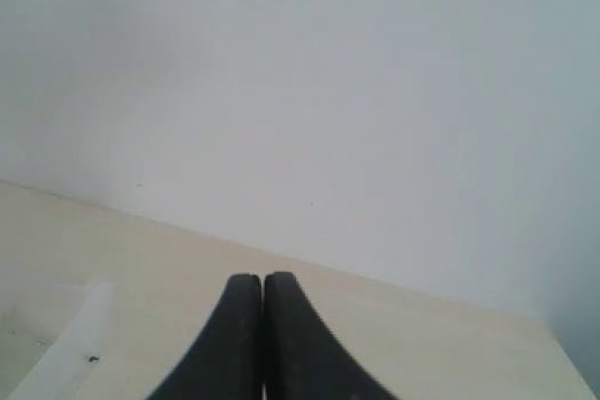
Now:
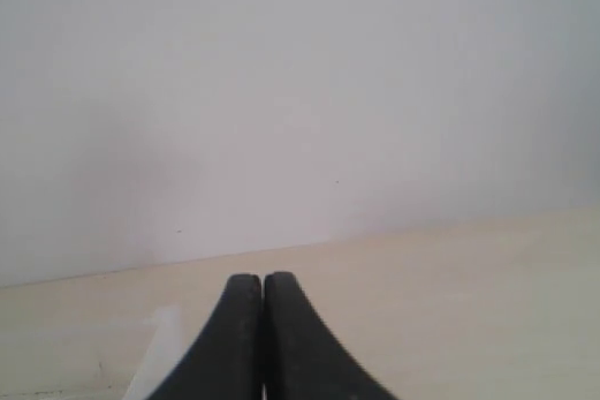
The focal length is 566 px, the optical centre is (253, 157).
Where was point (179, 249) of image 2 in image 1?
[133, 203]
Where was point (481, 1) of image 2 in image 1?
[534, 102]
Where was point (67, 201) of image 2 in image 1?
[41, 110]
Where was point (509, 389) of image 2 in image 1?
out of view
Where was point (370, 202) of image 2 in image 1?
[337, 238]
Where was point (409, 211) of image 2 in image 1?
[369, 261]
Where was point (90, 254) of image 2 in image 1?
[43, 170]
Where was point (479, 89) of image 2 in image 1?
[489, 181]
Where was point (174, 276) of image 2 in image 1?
[119, 228]
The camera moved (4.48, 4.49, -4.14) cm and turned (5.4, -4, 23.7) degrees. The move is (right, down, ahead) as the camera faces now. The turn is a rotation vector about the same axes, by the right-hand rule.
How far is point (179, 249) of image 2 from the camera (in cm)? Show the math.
In image 1: (133, 203)
Lens distortion: small
Corrected for the turn = (133, 203) rotated by (-5.4, 4, -23.7) degrees = (211, 292)
Disparity in y = 292 - 249 = 43 px
Pixels from centre = 292 - 157 = 135 px
Depth = (focal length * move down - pixels from centre * move ahead) / disparity = (566 * 4.49 - 135 * (-4.14)) / 43 = (2541.34 - (-558.9)) / 43 = 3100.24 / 43 = 72.1 cm
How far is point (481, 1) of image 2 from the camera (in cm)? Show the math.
In image 1: (534, 102)
Lens distortion: small
Corrected for the turn = (534, 102) rotated by (-5.4, 4, -23.7) degrees = (543, 34)
Disparity in x = 543 - 481 = 62 px
Pixels from centre = 543 - 253 = 290 px
Depth = (focal length * move right - pixels from centre * move ahead) / disparity = (566 * 4.48 - 290 * (-4.14)) / 62 = (2535.68 - (-1200.6)) / 62 = 3736.28 / 62 = 60.3 cm
